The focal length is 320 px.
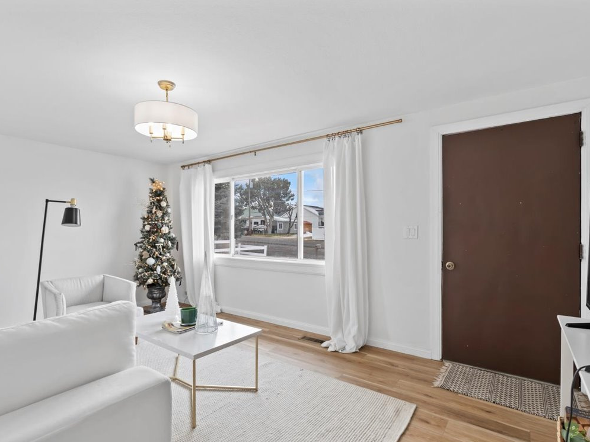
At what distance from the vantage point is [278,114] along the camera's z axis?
3246 mm

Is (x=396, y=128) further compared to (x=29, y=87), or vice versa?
(x=396, y=128)

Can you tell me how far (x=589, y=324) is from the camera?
1735 millimetres

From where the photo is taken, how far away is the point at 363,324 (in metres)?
3.43

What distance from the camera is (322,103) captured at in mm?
2998

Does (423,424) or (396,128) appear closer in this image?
(423,424)

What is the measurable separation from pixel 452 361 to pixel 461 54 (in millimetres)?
2634

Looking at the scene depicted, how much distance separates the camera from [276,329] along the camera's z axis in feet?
13.2

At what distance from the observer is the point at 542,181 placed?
8.78ft

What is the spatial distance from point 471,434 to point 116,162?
5419 millimetres

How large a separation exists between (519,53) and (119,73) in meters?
2.80

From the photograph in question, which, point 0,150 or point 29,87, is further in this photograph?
point 0,150

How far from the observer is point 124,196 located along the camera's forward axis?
5023 mm

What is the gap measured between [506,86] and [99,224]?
5.26 m

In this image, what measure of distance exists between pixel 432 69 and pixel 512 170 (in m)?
1.18

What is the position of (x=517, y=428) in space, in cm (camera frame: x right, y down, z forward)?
(144, 135, 208)

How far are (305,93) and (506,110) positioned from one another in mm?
1731

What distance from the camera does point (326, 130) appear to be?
12.4 feet

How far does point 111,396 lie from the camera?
118 cm

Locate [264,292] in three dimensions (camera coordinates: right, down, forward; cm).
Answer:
(-44, 100, 437)

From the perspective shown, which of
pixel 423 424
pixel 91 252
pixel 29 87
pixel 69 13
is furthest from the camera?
pixel 91 252

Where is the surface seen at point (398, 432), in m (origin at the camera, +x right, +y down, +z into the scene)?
(0.65, 1.35, 2.02)

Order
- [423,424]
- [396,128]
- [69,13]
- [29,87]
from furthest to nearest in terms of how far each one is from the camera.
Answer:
[396,128] > [29,87] > [423,424] > [69,13]
